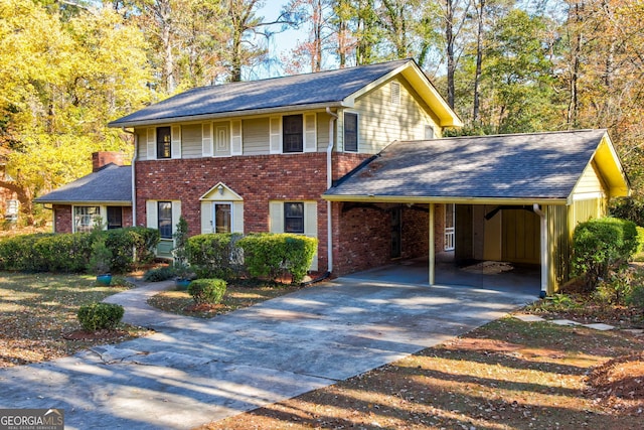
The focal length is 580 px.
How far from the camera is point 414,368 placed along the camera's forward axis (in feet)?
27.3

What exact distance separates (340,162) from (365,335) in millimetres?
6999

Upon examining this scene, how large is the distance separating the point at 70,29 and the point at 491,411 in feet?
100

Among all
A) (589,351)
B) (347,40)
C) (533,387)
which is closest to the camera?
(533,387)

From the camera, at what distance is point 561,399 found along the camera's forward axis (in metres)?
6.93

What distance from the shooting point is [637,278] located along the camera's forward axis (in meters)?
14.4

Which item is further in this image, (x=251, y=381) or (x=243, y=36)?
(x=243, y=36)

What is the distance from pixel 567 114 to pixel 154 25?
2337 centimetres

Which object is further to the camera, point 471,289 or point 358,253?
point 358,253

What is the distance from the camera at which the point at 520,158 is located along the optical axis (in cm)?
1483

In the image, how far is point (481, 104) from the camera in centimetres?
3772

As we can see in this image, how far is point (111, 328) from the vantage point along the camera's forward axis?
10484 millimetres

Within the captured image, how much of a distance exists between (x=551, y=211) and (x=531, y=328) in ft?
13.4

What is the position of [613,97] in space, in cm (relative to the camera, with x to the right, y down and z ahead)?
(1113, -450, 2211)

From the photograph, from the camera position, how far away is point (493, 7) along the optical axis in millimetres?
31062

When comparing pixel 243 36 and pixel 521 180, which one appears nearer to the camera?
pixel 521 180

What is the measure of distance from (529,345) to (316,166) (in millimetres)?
8604

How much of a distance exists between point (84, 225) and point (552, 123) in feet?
74.8

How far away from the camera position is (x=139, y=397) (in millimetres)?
7324

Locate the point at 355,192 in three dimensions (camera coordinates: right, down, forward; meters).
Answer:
(0.89, -0.59, 15.30)

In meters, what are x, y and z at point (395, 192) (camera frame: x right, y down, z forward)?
(1.89, -0.57, 14.77)

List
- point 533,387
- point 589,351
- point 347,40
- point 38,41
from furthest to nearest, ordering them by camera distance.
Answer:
point 347,40
point 38,41
point 589,351
point 533,387

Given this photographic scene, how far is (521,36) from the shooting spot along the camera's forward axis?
2980 cm
